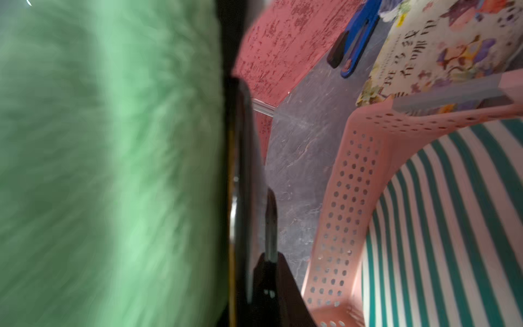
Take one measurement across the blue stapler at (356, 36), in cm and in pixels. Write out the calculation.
Physical span ≈ 5.5 cm
Endpoints: (344, 30), (367, 41)
Span in pixels = √((367 − 344)² + (41 − 30)²) = 25 px
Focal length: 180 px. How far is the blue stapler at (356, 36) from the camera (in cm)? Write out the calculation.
Depth = focal length × physical span ÷ span in pixels = 180 × 5.5 ÷ 25 = 39.6 cm
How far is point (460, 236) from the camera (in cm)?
15.5
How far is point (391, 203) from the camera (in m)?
0.25
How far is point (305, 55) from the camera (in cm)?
61.4
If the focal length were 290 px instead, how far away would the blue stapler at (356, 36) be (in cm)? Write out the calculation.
Depth = focal length × physical span ÷ span in pixels = 290 × 5.5 ÷ 25 = 63.8 cm
